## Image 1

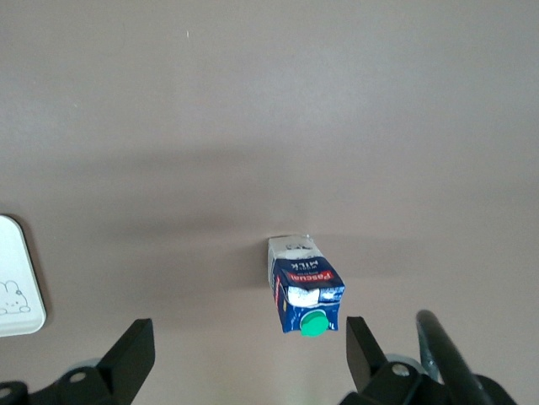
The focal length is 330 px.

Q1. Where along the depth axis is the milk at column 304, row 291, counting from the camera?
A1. Approx. 365 millimeters

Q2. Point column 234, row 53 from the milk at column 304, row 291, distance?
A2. Approx. 357 millimeters

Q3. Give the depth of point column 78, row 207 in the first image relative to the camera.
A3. Approx. 534 millimeters

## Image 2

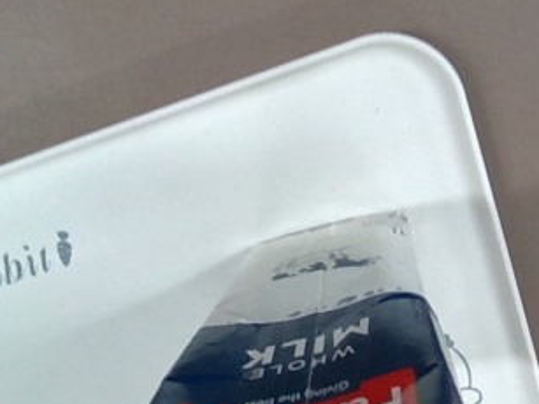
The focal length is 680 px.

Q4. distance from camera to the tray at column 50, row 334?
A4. Approx. 330 millimeters

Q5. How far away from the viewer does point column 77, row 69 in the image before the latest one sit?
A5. Approx. 483 millimeters

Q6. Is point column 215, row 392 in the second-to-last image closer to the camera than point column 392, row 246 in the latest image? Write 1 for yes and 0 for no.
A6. 0

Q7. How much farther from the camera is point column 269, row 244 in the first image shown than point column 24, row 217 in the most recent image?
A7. 215 millimeters

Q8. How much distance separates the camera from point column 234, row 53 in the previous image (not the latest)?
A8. Approx. 486 millimeters

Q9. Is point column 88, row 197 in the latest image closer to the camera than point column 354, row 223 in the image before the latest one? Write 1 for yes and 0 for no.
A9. 1

